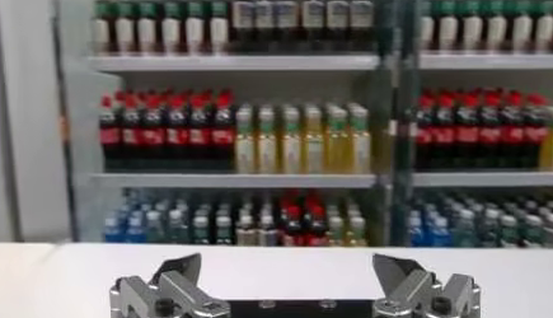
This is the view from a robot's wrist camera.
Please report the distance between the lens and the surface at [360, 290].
Approx. 0.49 m.
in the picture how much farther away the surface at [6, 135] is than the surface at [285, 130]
Approx. 0.55 m.
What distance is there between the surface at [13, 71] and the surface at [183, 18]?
Approx. 1.06 m.
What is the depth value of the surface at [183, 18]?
Approx. 1.26 m.
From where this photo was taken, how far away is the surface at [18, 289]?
Approx. 0.48 m.
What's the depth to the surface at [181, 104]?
Approx. 1.30 m.
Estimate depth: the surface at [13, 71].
Approx. 1.83 m.
